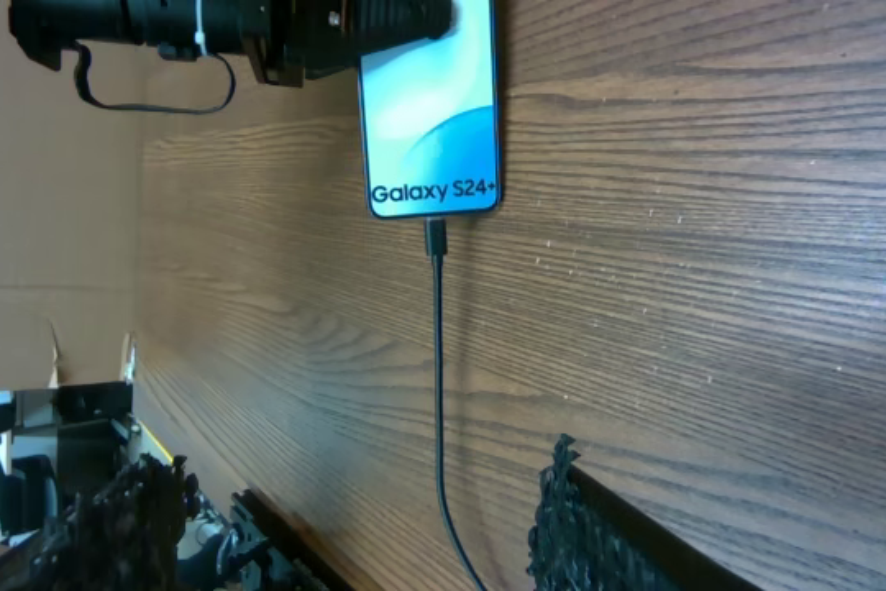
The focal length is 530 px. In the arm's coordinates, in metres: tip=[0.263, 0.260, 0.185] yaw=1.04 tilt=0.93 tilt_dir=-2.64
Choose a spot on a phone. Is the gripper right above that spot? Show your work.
Phone: at (427, 79)
Where the gripper would land: (717, 378)
Error right in the image ≈ -0.127 m
Error up in the image ≈ 0.151 m
Image right, in the arm's axes = (cos(yaw), sin(yaw)) = (cos(1.04), sin(1.04)) = (0.506, 0.862)
Image up, in the arm's axes = (-sin(yaw), cos(yaw)) = (-0.862, 0.506)
Move = error right * image right + error up * image up = -0.127 * (0.506, 0.862) + 0.151 * (-0.862, 0.506) = (-0.194, -0.033) m
Goal = tip + move = (0.263, 0.260) + (-0.194, -0.033) = (0.069, 0.227) m
Length of the move = sqrt((-0.194)^2 + (-0.033)^2) = 0.197 m
Lined up (within 0.02 m)? 0.197 >= 0.02, so no
